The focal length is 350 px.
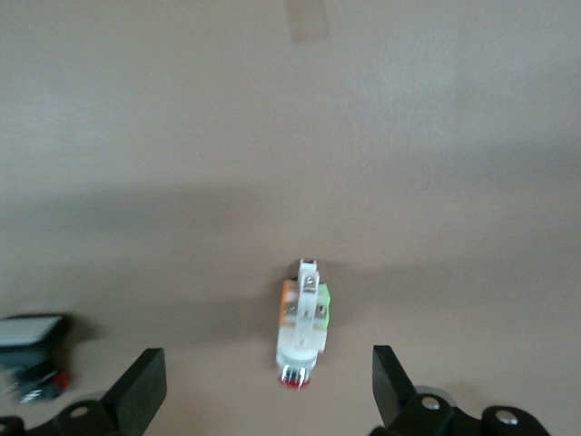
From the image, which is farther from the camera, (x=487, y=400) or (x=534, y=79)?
(x=487, y=400)

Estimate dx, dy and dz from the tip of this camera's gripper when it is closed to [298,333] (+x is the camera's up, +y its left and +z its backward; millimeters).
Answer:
(-8, -13, -56)

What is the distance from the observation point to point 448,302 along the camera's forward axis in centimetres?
25.4

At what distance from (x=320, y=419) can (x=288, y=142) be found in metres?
0.213

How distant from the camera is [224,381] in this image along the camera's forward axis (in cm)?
26.4

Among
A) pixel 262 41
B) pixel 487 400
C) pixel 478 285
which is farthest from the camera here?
pixel 487 400

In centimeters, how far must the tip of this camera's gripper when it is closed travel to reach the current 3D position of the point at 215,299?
9.6

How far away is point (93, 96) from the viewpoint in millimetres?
217

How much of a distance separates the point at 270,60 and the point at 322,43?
1.33 inches

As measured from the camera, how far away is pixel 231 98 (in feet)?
0.720

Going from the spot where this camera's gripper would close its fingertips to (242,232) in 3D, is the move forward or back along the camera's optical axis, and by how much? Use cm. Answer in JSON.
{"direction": "forward", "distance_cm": 7.5}

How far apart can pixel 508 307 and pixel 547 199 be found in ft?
0.269

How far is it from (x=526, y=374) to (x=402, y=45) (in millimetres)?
259

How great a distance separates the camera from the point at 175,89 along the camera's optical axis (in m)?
0.217

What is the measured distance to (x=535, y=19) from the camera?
8.43 inches

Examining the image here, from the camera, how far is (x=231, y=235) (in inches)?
9.42

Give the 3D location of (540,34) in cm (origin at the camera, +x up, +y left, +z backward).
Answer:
(11.6, -15.3, -21.6)

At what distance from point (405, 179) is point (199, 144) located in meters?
0.137

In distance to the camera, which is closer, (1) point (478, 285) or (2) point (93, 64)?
(2) point (93, 64)

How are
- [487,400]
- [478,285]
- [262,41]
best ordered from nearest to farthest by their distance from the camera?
1. [262,41]
2. [478,285]
3. [487,400]

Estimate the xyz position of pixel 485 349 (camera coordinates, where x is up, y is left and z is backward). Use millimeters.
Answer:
(-96, -145, -264)

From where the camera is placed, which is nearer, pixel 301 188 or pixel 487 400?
pixel 301 188

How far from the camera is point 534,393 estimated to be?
274 millimetres

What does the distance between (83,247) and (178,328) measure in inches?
3.39

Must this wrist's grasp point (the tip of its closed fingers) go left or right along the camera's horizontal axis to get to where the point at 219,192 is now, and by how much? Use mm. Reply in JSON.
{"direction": "left", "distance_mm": 39}

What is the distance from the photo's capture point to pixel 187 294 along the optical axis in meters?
0.248

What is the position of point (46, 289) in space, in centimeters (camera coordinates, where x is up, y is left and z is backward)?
(-4.7, 17.3, -24.4)
